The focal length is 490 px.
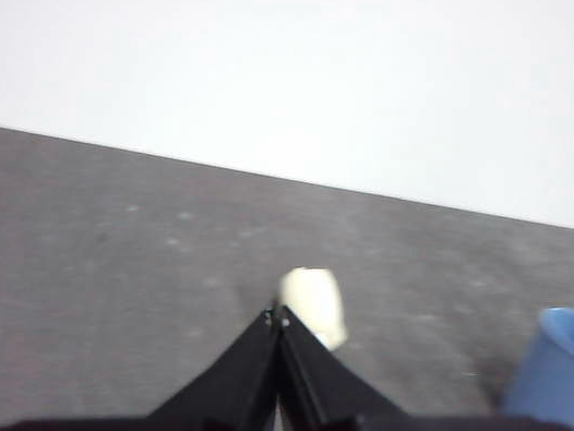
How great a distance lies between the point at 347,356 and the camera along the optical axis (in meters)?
0.469

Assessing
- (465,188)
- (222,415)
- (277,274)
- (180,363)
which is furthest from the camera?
(465,188)

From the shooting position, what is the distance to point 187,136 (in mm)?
755

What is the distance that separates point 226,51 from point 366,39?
0.689 feet

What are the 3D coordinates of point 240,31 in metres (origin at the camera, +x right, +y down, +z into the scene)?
(-0.065, -0.260, 0.703)

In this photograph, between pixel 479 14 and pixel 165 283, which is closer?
pixel 165 283

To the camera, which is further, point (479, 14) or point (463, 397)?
point (479, 14)

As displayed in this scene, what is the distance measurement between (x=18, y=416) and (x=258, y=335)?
27.8 cm

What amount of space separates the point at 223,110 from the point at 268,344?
0.674 m

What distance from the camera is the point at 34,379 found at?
339 millimetres

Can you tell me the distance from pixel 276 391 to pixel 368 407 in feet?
0.135

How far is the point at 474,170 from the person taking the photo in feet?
2.970

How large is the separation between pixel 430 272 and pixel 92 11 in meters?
0.572

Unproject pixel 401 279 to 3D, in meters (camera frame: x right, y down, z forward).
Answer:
(0.148, 0.084, 0.644)

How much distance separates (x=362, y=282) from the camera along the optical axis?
60.9 centimetres

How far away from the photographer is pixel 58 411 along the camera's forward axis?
323 millimetres

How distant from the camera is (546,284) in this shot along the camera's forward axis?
771mm

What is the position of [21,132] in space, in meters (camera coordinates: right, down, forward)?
(-0.376, -0.117, 0.699)

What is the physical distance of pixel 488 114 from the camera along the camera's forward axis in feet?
2.802

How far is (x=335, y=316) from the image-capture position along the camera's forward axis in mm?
438

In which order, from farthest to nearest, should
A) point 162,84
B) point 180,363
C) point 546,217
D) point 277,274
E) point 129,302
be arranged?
point 546,217 > point 162,84 > point 277,274 > point 129,302 > point 180,363

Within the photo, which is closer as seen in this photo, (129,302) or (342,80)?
(129,302)

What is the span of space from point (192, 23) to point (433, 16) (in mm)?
358
